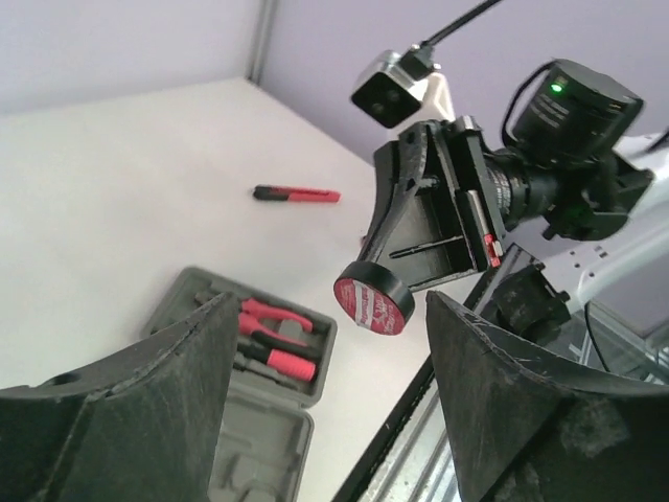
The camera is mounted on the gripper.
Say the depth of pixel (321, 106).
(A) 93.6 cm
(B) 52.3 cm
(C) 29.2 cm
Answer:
(A)
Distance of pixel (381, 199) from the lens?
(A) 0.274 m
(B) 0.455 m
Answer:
(A)
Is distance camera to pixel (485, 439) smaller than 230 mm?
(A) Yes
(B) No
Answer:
(A)
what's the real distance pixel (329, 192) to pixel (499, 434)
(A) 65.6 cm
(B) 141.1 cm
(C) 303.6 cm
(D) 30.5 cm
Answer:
(A)
